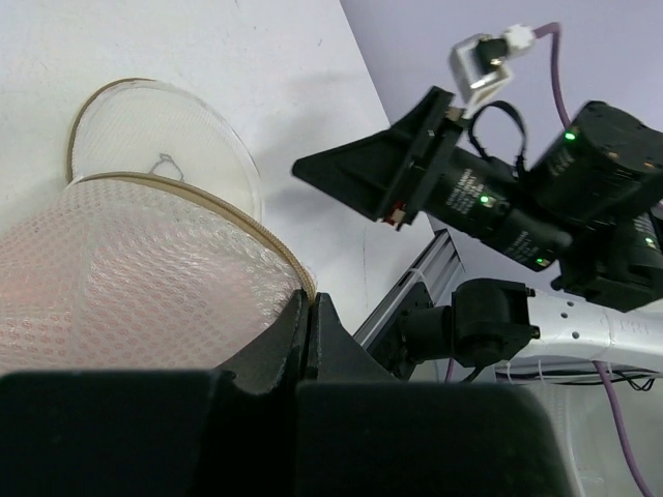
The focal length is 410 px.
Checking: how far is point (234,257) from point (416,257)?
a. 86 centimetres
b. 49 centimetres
b

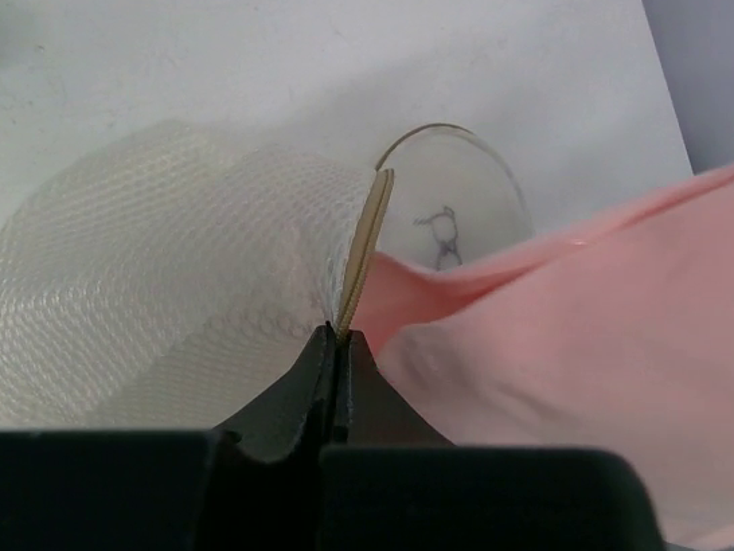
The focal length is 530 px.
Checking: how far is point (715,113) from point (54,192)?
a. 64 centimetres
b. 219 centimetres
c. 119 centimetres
a

